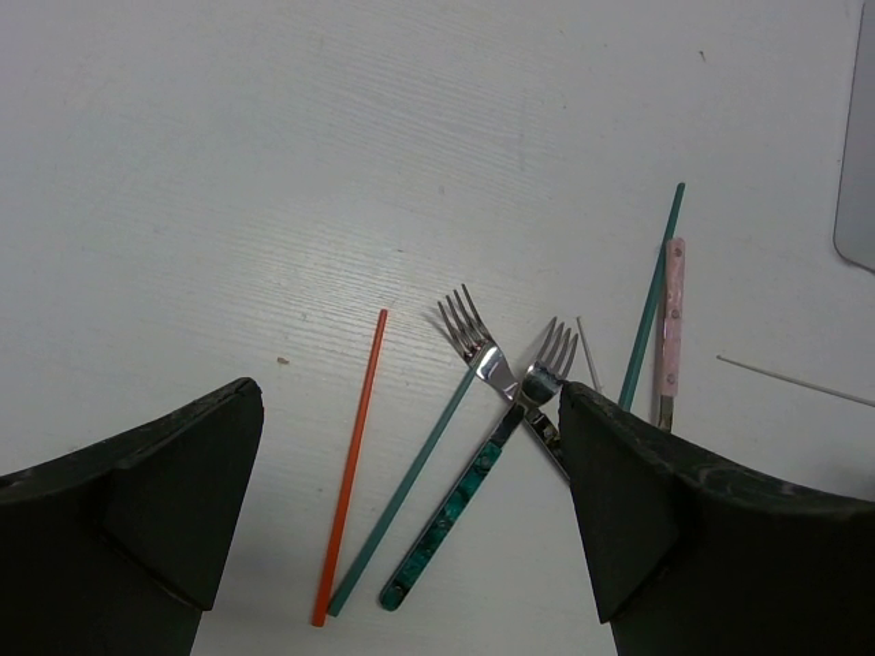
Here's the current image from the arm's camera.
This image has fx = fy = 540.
<question>Do we move right or left to line up with the teal chopstick at 380,526?</question>
<answer>Left</answer>
<question>How far off are the gripper fingertips from the marbled teal handle at 417,559, in cm?</question>
<answer>20.4 centimetres</answer>
<question>Right or left: which way to slide the gripper toward the orange chopstick at 332,554?</question>
<answer>Left</answer>
<question>From this vantage point, how far off is the teal chopstick at 380,526, in cm?</question>
<answer>32.0 centimetres</answer>
<question>The orange chopstick at 332,554: how far in front of the fingers, along the direction the hand points, in cm?</question>
<answer>1.5 centimetres</answer>
